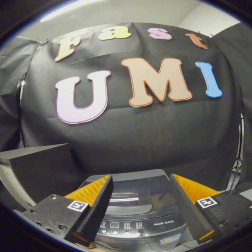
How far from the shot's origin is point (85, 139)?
18.01 inches

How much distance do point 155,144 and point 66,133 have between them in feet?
1.258

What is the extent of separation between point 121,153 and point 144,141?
0.351ft

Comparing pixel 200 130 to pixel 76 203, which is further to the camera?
pixel 200 130

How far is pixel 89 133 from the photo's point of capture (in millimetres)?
456

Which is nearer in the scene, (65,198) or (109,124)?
(65,198)

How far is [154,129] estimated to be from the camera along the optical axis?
17.21 inches

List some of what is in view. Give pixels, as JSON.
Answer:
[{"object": "washing machine", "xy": [139, 224]}, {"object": "dark box", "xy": [34, 168]}]

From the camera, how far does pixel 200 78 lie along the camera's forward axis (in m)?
0.414

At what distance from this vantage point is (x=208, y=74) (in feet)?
1.343

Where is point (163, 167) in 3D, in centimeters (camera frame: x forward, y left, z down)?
(42.9, -15.2, 20.0)

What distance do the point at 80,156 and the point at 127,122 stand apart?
0.870 ft

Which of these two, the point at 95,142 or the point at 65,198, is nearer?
the point at 65,198

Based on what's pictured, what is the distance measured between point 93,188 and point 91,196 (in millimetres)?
18

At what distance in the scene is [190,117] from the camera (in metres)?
0.418

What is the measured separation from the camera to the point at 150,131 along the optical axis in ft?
1.439

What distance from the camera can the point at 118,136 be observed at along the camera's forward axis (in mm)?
447

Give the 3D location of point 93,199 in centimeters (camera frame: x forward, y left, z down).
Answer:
(8.5, 3.5, 7.9)
